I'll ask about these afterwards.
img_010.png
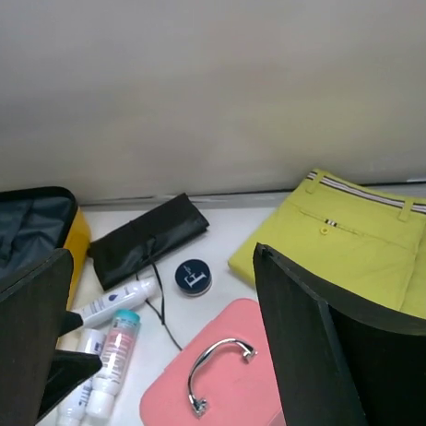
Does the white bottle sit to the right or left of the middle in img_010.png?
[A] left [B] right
[A] left
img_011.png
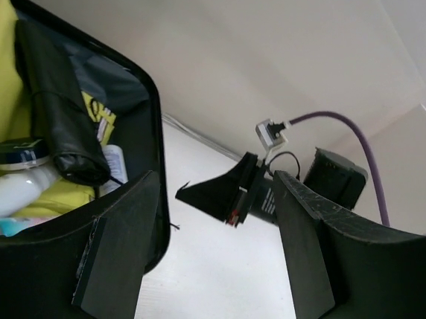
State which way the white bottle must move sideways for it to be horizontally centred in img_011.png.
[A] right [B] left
[A] right
